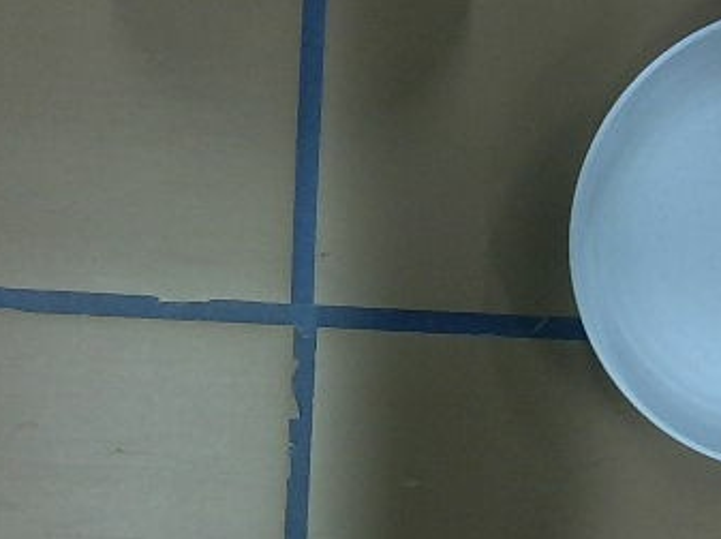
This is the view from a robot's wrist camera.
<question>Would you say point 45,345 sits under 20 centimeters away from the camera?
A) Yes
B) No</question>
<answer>B)</answer>
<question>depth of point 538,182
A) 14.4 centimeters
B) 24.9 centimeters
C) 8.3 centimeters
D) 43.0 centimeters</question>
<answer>D)</answer>
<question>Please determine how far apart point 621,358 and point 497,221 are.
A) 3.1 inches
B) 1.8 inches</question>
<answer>A)</answer>
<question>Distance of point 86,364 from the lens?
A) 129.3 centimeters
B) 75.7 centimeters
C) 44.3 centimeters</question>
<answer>C)</answer>
